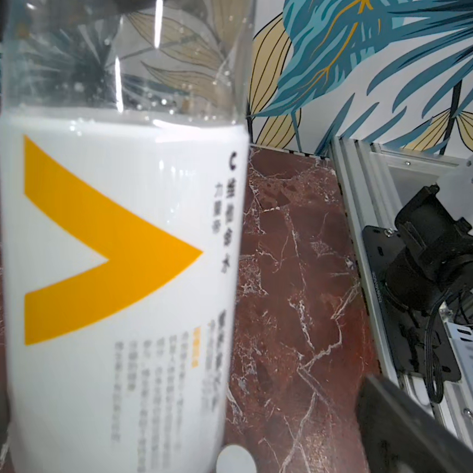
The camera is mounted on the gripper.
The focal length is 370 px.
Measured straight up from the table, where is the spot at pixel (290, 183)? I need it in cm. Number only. 0.0
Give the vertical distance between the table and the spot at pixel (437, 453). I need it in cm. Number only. 32.7
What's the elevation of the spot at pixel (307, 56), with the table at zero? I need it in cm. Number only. 14.0
